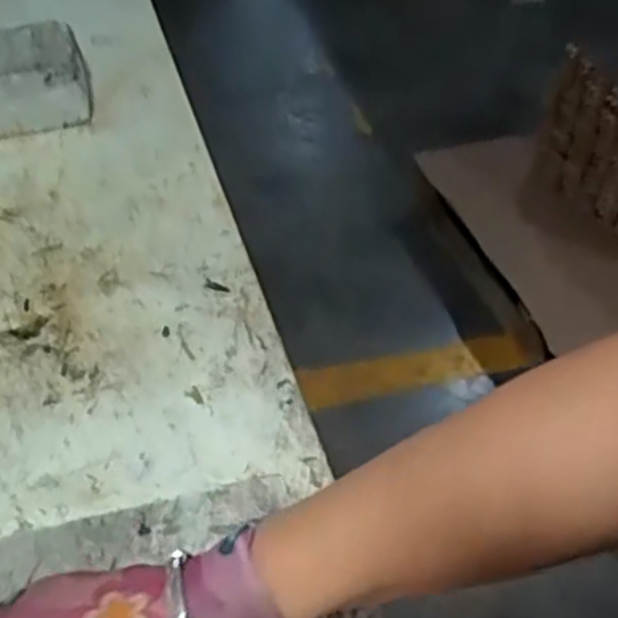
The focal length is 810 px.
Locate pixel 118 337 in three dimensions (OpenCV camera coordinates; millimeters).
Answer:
(-141, 21, 599)

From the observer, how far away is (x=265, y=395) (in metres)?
0.557

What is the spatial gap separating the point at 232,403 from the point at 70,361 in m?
0.126

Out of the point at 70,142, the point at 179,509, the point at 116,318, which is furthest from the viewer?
the point at 70,142

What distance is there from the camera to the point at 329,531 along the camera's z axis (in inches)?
12.73

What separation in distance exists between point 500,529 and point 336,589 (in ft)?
0.227

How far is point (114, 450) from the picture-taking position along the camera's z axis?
1.707 feet

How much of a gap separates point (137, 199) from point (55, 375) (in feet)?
0.732

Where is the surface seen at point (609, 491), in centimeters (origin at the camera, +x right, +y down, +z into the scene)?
(11.4, 7.0, 31.3)

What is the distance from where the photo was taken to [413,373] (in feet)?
6.002

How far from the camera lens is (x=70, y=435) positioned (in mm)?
528

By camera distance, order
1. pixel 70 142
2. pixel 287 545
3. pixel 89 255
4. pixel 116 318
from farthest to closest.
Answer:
pixel 70 142
pixel 89 255
pixel 116 318
pixel 287 545

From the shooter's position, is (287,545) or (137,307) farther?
(137,307)

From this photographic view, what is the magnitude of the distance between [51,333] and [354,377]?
1.250m

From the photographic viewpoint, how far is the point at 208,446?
0.524 m

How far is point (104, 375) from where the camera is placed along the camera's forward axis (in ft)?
1.875

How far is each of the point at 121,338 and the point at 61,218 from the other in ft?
0.603

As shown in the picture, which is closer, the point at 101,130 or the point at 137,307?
the point at 137,307

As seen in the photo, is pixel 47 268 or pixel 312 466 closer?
pixel 312 466

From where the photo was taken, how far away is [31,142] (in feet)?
2.677

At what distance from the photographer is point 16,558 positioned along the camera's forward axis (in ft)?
1.447

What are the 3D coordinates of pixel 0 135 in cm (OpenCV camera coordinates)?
(-30.8, -17.3, 81.2)

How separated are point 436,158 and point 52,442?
5.883 feet
